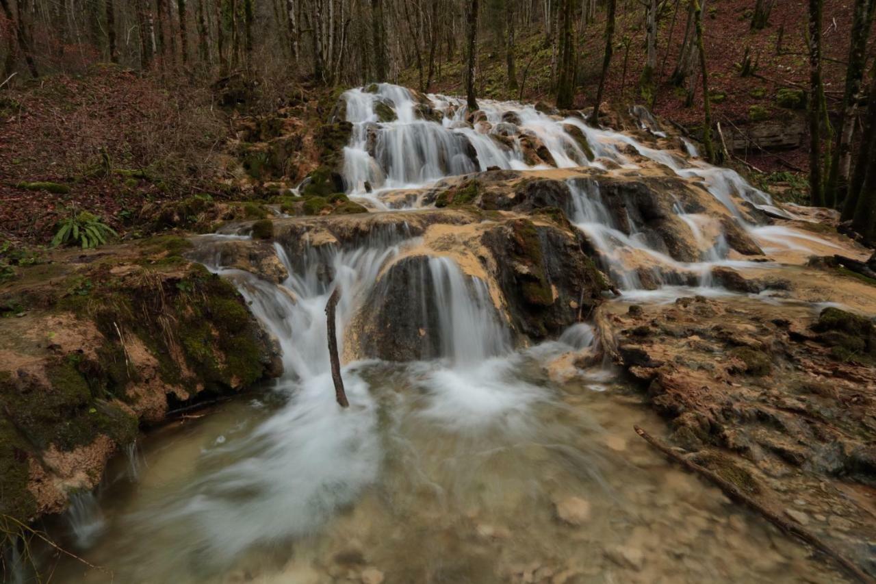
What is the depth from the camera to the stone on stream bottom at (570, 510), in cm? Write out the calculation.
Edges: (554, 510), (591, 510)
Real span across the view ≈ 28.6 cm
Apparent span = 591 - 554 = 37 px
Focal length ≈ 400 px
Depth = focal length × real span / apparent span = 400 × 28.6 / 37 = 309.2 cm
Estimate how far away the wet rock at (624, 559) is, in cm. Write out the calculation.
Edges: (604, 551), (643, 561)
Real span across the view ≈ 26.5 cm
Apparent span = √((643 - 604)² + (561 - 551)²) = 40 px
Depth = focal length × real span / apparent span = 400 × 26.5 / 40 = 265.0 cm
